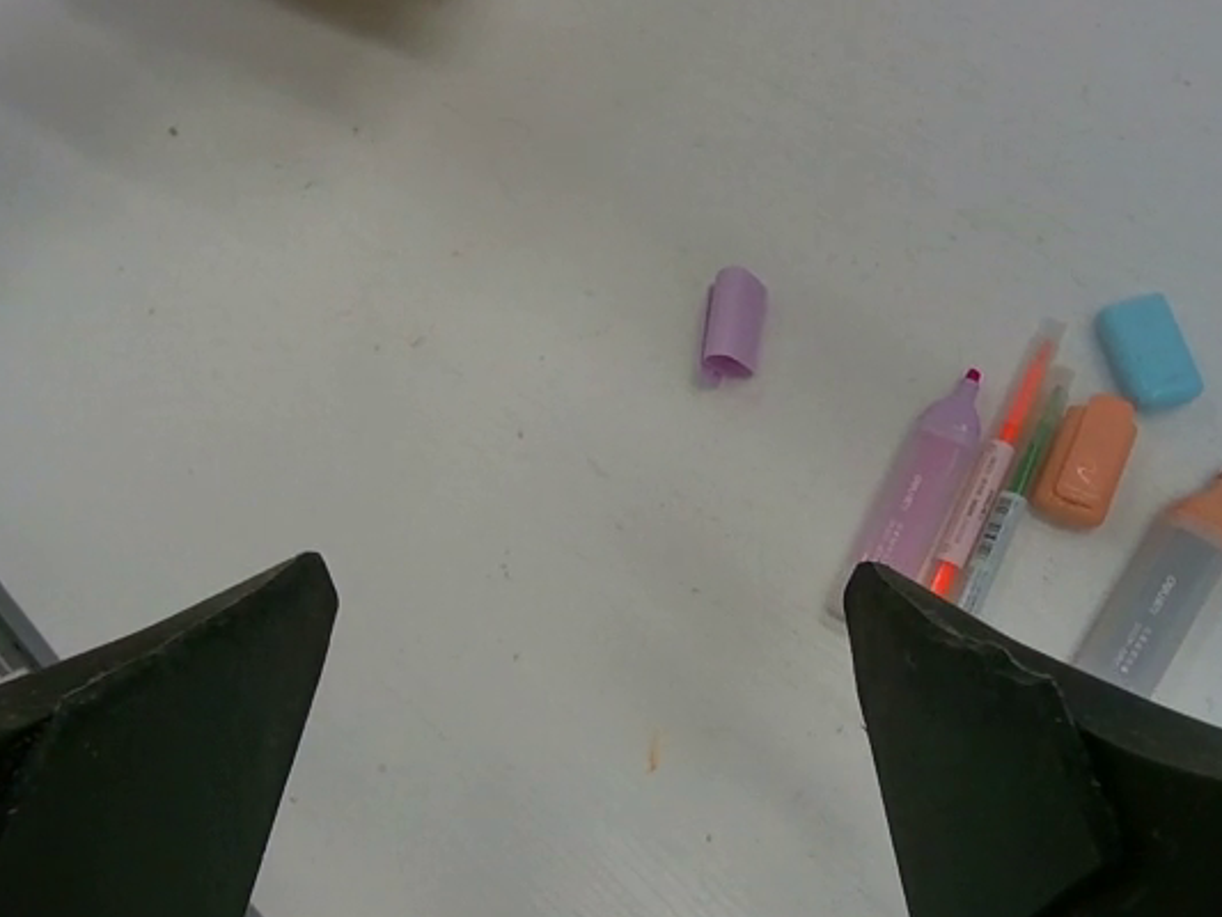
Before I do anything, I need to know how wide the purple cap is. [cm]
2.3 cm

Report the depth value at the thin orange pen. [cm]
31.8 cm

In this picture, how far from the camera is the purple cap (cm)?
34.6 cm

